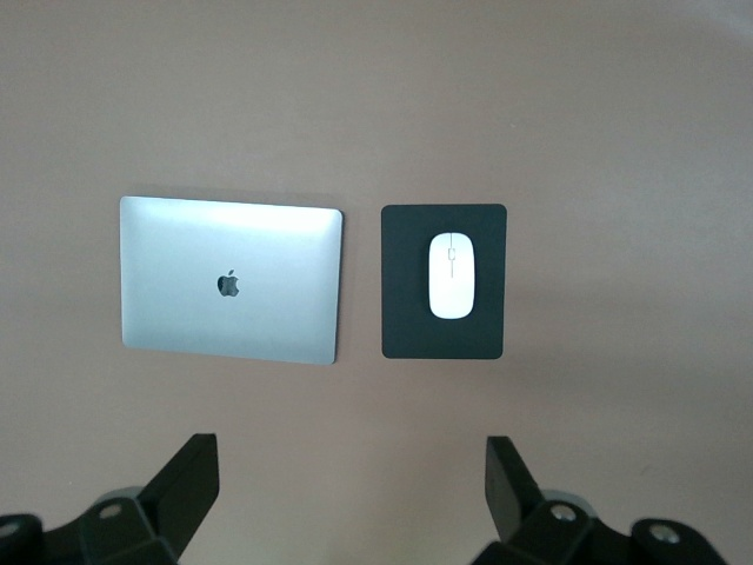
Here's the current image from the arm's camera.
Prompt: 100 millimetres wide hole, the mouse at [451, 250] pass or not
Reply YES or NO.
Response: YES

